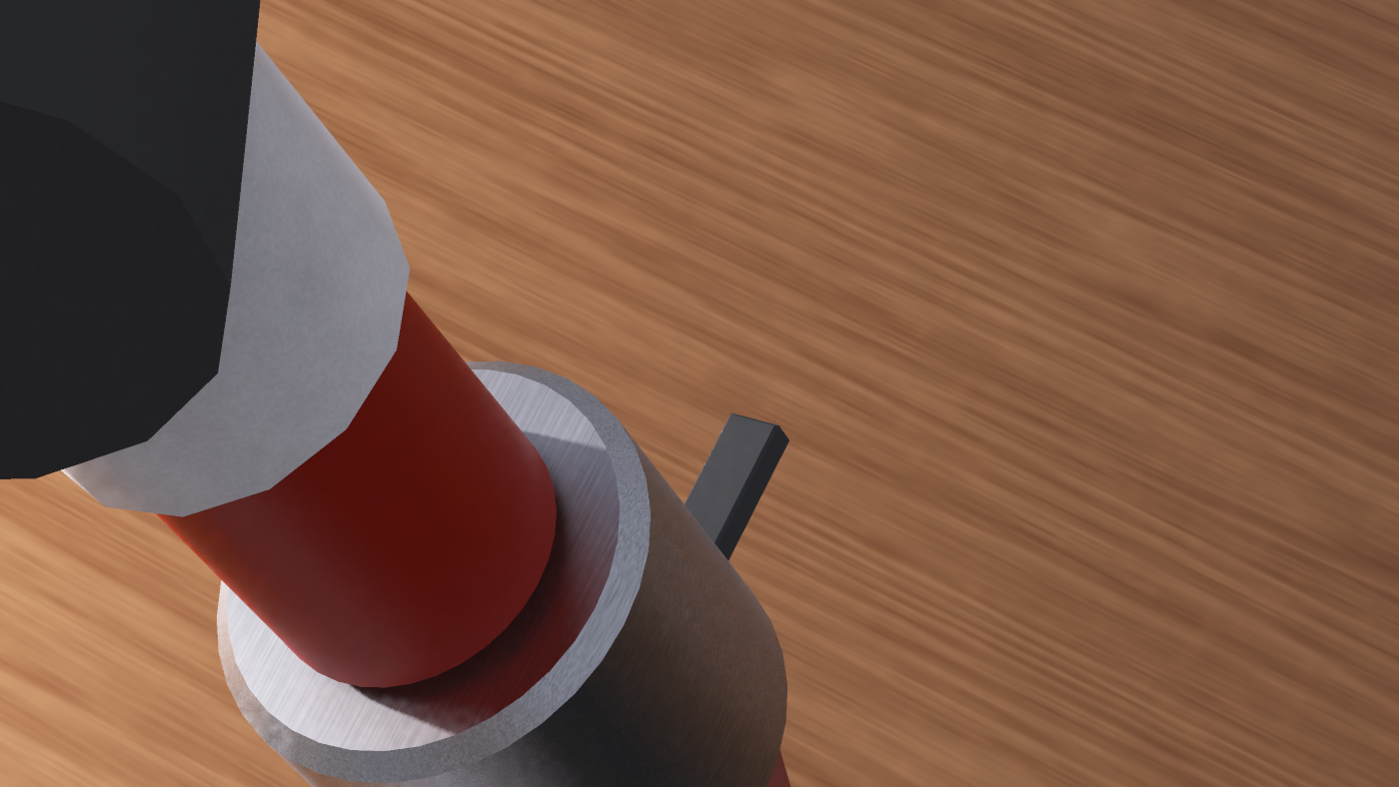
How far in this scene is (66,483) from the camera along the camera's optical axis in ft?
3.251

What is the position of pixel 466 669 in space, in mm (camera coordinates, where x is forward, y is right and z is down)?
(591, -34, 40)

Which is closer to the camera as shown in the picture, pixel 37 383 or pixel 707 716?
pixel 37 383

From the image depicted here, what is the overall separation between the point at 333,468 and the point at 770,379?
461 mm

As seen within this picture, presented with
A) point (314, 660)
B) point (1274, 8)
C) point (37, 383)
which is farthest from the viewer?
point (1274, 8)

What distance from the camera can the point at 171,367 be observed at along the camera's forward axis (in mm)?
485

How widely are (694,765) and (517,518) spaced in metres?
0.056

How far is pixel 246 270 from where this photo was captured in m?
0.512

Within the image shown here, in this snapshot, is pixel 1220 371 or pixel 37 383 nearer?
pixel 37 383

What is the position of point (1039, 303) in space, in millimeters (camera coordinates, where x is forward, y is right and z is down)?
(1016, 84, -22)

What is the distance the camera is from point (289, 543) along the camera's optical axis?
0.556m

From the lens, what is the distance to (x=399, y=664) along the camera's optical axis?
0.585m

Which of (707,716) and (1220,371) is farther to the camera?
(1220,371)

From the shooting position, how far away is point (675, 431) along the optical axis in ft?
3.263

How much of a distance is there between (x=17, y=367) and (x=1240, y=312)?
1.866ft

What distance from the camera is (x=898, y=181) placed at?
1.042 meters

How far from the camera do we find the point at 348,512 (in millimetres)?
555

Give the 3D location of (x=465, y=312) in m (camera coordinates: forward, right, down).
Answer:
(1.020, -0.058, -0.020)

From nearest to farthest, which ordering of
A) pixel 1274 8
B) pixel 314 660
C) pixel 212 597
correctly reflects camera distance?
1. pixel 314 660
2. pixel 212 597
3. pixel 1274 8

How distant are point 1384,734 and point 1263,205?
160 mm

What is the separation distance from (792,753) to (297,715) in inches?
13.75

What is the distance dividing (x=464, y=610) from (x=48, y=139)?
14.6cm

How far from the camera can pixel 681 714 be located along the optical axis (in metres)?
0.608
